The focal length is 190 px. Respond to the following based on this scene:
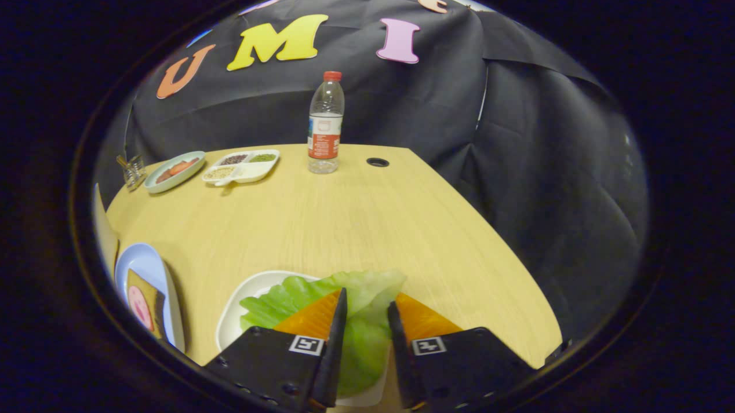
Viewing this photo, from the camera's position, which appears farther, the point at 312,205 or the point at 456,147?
the point at 456,147

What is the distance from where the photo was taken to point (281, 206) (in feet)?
0.89

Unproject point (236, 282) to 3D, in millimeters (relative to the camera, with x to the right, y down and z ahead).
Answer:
(-142, 92, 147)

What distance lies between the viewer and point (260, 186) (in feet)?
1.02

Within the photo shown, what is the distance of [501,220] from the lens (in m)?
0.60

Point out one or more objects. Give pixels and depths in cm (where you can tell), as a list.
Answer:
- small glass [133, 171]
- clear water bottle [326, 123]
- wooden table [357, 224]: 26.0 cm
- white tray [232, 320]
- light blue plate [150, 262]
- leafy greens [360, 340]

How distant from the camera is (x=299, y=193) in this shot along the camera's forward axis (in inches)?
12.07

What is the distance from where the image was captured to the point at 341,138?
0.67 meters

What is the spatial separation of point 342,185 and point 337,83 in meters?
0.23

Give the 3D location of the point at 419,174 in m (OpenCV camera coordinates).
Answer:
(0.127, -0.091, 0.437)

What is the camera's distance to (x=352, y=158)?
1.528ft

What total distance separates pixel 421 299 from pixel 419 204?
0.20 m

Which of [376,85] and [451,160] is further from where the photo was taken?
[451,160]

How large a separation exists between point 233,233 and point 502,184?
0.82 m

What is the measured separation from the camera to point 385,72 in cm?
52.0

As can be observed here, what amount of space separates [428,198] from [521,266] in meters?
0.23

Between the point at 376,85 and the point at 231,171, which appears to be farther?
the point at 376,85

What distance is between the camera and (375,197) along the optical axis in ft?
1.07
